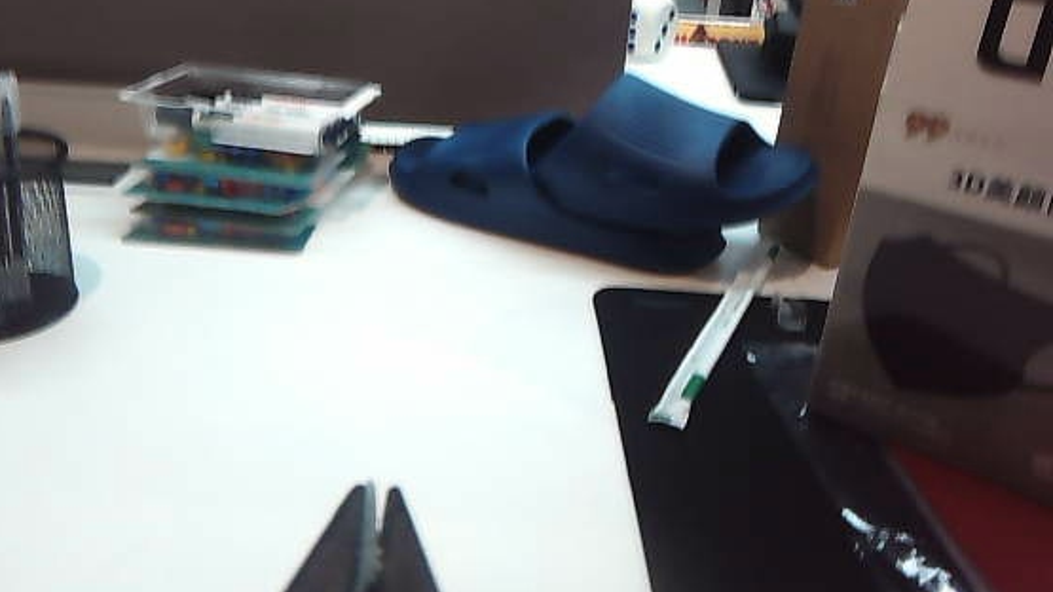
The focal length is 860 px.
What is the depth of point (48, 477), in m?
0.389
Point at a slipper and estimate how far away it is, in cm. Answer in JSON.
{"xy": [655, 162], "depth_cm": 57.5}
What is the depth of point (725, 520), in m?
0.377
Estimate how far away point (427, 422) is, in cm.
43.7
